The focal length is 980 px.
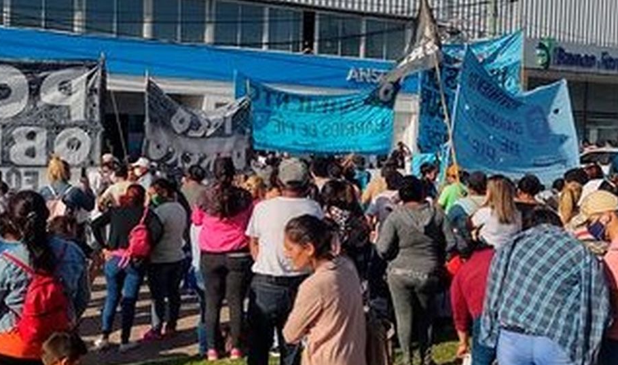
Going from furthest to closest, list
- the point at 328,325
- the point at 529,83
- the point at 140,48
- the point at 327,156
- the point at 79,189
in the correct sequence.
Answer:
the point at 529,83, the point at 140,48, the point at 327,156, the point at 79,189, the point at 328,325

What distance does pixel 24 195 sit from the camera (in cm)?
520

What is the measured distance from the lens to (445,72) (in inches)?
535

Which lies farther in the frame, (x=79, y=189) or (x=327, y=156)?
(x=327, y=156)

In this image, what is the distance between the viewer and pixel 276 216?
6.56 m

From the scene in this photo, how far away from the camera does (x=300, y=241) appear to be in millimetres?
4910

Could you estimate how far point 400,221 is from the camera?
7497 millimetres

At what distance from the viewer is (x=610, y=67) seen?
36.4 metres

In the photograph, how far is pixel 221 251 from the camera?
25.8 feet

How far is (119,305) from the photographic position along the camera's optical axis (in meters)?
10.6

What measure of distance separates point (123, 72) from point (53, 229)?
69.5 feet

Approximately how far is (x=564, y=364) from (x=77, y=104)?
7.41 m

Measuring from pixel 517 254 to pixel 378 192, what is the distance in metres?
5.70

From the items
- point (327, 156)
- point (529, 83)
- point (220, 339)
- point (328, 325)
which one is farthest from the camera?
point (529, 83)

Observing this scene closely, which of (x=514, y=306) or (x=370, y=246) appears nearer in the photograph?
(x=514, y=306)

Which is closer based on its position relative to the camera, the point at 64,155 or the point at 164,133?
the point at 64,155

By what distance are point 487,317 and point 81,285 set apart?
7.33ft

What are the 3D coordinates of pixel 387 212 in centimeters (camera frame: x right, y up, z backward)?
(72, -28, -902)

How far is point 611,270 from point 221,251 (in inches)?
136

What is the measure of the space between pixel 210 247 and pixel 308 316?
314 centimetres

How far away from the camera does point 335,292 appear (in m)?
4.89

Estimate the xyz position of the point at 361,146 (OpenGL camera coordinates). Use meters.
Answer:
(0.76, 0.52, -14.35)

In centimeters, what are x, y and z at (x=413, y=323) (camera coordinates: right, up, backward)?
(86, -115, -804)
